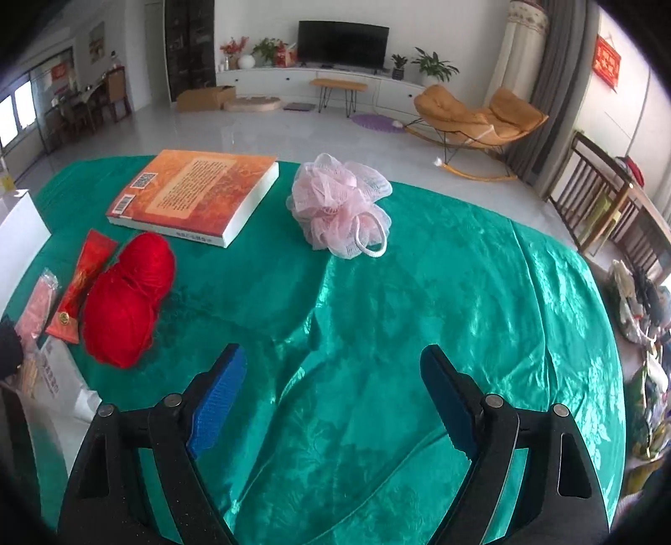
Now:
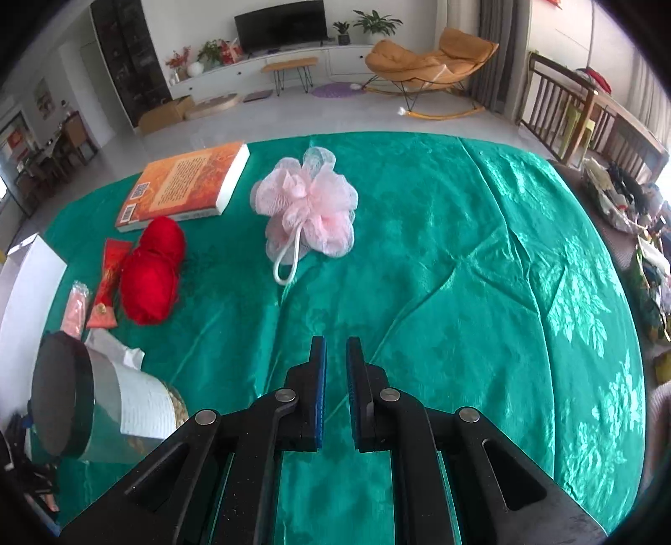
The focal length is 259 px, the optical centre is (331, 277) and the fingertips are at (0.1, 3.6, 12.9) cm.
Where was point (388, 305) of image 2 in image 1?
[409, 429]
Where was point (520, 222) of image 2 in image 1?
[556, 339]
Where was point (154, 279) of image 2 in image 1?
[123, 317]
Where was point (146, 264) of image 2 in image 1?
[117, 294]
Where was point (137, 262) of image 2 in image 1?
[107, 287]
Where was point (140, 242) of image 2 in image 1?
[121, 256]
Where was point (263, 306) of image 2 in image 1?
[257, 401]
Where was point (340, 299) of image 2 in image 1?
[353, 412]
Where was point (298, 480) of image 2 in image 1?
out of view
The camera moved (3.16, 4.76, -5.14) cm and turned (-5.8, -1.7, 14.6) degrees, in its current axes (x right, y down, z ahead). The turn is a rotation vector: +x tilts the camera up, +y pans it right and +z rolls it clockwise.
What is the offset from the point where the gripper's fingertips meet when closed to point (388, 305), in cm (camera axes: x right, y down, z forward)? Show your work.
In image 1: (409, 429)
Lens distortion: too large to triangulate
Depth: about 20.1 cm
Right of the camera = (x - centre x) * depth / focal length = (388 - 331) * 20.1 / 259 = 4.4 cm
Down from the camera = (y - centre y) * depth / focal length = (305 - 277) * 20.1 / 259 = 2.2 cm
From the fingertips = (right, down, depth) - fingertips = (4.4, 2.2, 20.1) - (0.1, 3.6, 12.9) = (4.3, -1.4, 7.2) cm
Between the fingers? no
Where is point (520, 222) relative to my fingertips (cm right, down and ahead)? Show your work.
In image 1: (556, 339)
Lens distortion: too large to triangulate
Depth: about 23.5 cm
Right of the camera: about 21.7 cm
Down from the camera: about -6.3 cm
From the fingertips = (right, down, depth) - fingertips = (21.7, -6.3, 23.5) - (0.1, 3.6, 12.9) = (21.6, -9.9, 10.6) cm
Between the fingers? no
